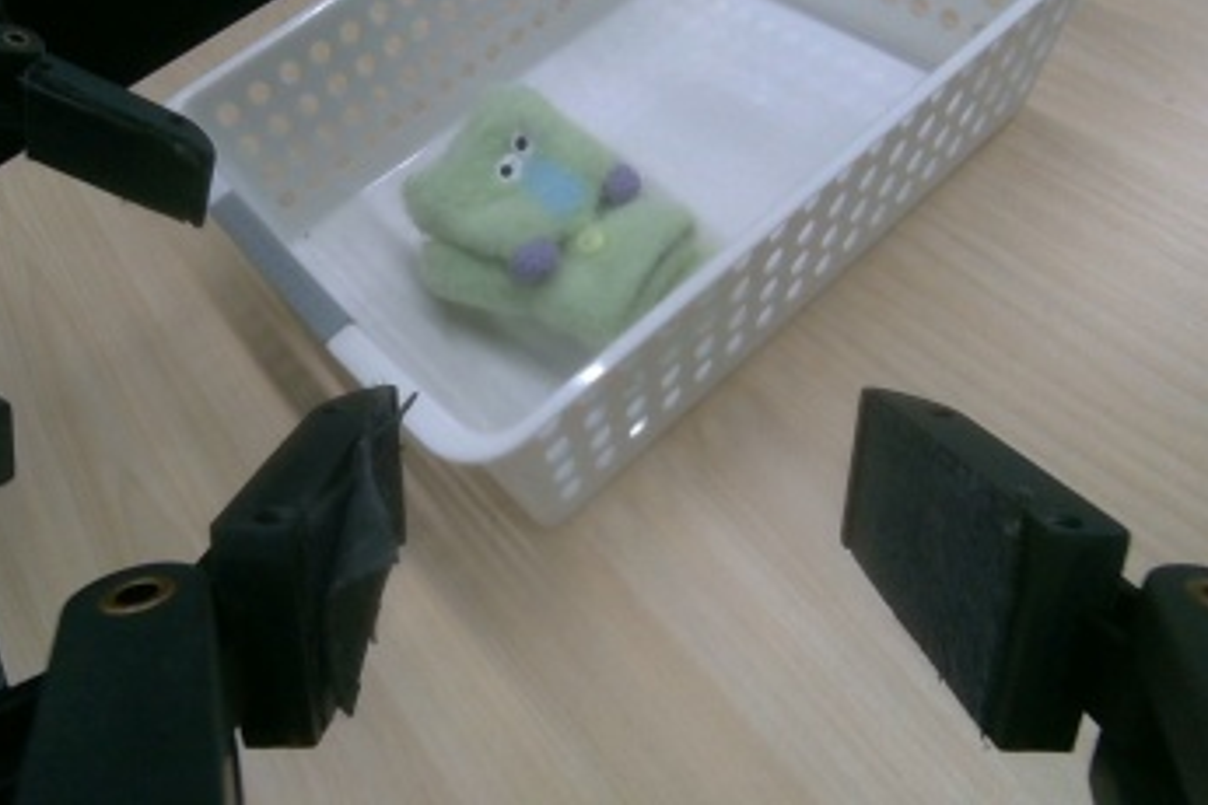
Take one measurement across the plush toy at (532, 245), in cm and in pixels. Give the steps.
Physical span: about 7.5 cm
Endpoints: (482, 310), (608, 151)
Apparent span = sqrt((608 - 482)^2 + (310 - 151)^2) = 203 px
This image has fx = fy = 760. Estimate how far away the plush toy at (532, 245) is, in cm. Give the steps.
Distance from the camera = focal length * physical span / apparent span = 760 * 7.5 / 203 = 28.1 cm
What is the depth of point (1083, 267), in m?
0.27
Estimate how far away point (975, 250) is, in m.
0.28
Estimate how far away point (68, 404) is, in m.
0.33
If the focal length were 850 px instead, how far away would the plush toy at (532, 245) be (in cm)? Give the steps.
Distance from the camera = focal length * physical span / apparent span = 850 * 7.5 / 203 = 31.4 cm
